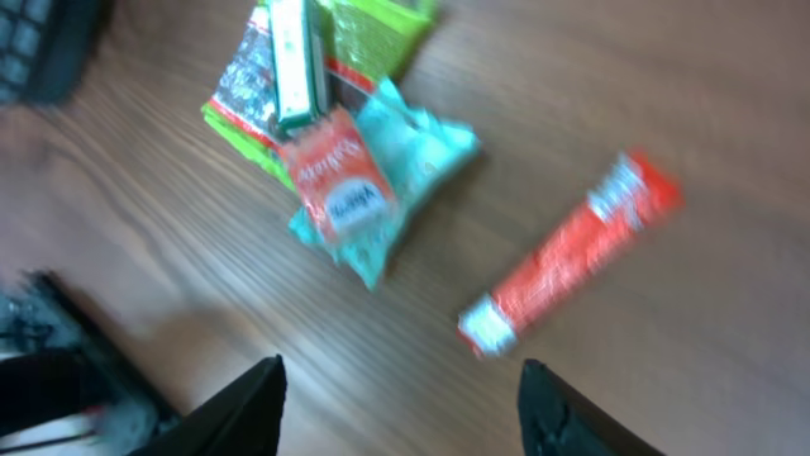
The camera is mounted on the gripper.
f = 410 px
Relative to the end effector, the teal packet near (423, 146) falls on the right.
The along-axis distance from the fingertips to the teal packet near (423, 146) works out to 7.4 inches.
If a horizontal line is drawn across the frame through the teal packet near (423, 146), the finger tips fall below it.
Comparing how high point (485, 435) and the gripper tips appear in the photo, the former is lower.
